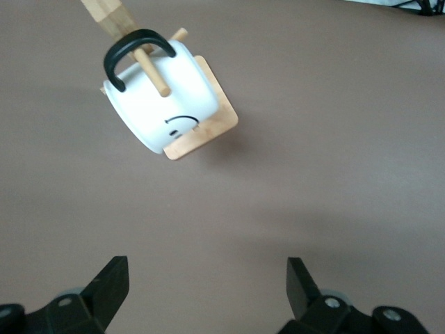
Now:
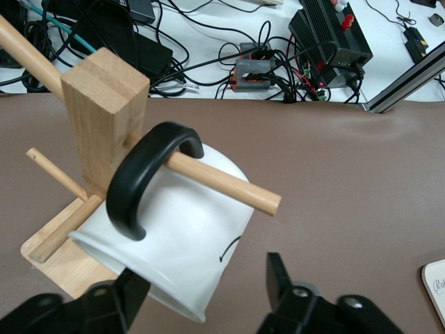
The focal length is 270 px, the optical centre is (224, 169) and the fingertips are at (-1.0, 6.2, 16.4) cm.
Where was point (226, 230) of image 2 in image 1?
[174, 106]
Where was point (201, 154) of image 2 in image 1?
[172, 56]
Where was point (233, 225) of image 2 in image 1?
[184, 107]
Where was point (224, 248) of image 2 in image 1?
[169, 116]
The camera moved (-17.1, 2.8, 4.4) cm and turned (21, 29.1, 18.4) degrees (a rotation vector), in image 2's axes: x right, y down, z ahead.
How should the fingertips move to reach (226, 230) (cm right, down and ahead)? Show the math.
Same point in image 1: (174, 106)
Lens distortion: small
Corrected for the turn = (174, 106) rotated by (-21, -29.1, -18.4) degrees = (-4, 255)
Shift in x = -4 - 226 = -230 px
Pixels from centre = -4 - 224 = -228 px
Depth = (focal length * move right - pixels from centre * move ahead) / shift = (270 * (-17.1) - (-228) * 4.4) / (-230) = (-4617 - (-1003.2)) / (-230) = -3613.8 / (-230) = 15.7 cm
Right of the camera = (x - centre x) * depth / focal length = (226 - 224) * 15.7 / 270 = 0.1 cm
Down from the camera = (y - centre y) * depth / focal length = (230 - 169) * 15.7 / 270 = 3.5 cm
From the fingertips = (right, down, depth) - fingertips = (0.1, 3.5, 15.7) - (-1.0, 6.2, 16.4) = (1.1, -2.7, -0.7) cm
Is that point where the fingertips would close? no
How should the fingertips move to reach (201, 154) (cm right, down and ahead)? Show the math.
Same point in image 1: (172, 56)
Lens distortion: small
Corrected for the turn = (172, 56) rotated by (-21, -29.1, -18.4) degrees = (-17, 197)
Shift in x = -17 - 201 = -218 px
Pixels from centre = -17 - 224 = -241 px
Depth = (focal length * move right - pixels from centre * move ahead) / shift = (270 * (-17.1) - (-241) * 4.4) / (-218) = (-4617 - (-1060.4)) / (-218) = -3556.6 / (-218) = 16.3 cm
Right of the camera = (x - centre x) * depth / focal length = (201 - 224) * 16.3 / 270 = -1.4 cm
Down from the camera = (y - centre y) * depth / focal length = (154 - 169) * 16.3 / 270 = -0.9 cm
From the fingertips = (right, down, depth) - fingertips = (-1.4, -0.9, 16.3) - (-1.0, 6.2, 16.4) = (-0.4, -7.1, -0.1) cm
Is that point where the fingertips would close? no
